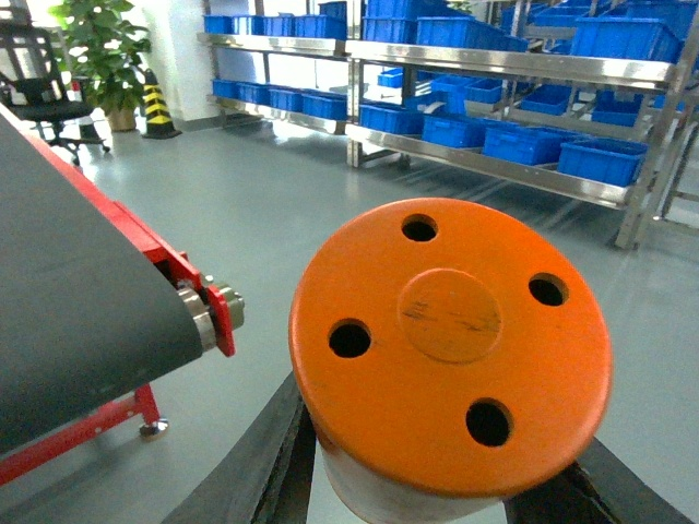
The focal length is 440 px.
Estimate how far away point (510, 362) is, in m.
0.063
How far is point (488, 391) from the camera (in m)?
0.062
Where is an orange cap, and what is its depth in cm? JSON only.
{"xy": [450, 342], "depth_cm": 6.3}
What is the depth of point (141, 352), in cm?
46.0
